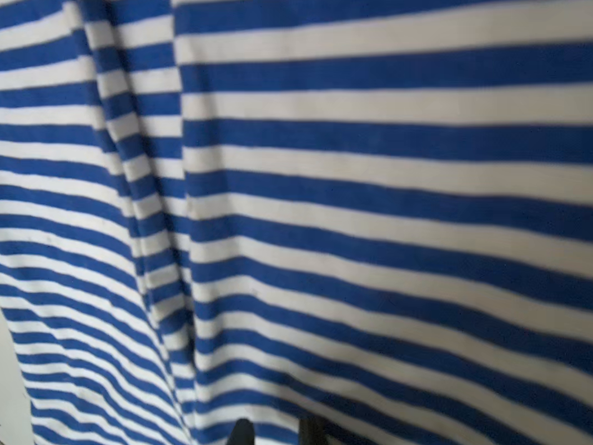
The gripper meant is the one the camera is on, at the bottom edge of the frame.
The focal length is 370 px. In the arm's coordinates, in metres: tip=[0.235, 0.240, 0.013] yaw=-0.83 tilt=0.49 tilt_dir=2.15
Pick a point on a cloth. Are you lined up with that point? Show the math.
Cloth: pixel (371, 163)
Going straight down, the gripper lands at: (282, 418)
Error right in the picture ~ 0.017 m
Error up in the picture ~ 0.069 m
Picture right, in the arm's axes = (cos(yaw), sin(yaw)) = (cos(-0.83), sin(-0.83)) = (0.675, -0.738)
Picture up, in the arm's axes = (-sin(yaw), cos(yaw)) = (0.738, 0.675)
Move = error right * picture right + error up * picture up = 0.017 * (0.675, -0.738) + 0.069 * (0.738, 0.675) = (0.062, 0.034) m
Target = tip + move = (0.235, 0.240) + (0.062, 0.034) = (0.297, 0.274) m
Length of the move = sqrt(0.062**2 + 0.034**2) = 0.071 m
Lined up (within 0.02 m)? 0.071 >= 0.02, so no
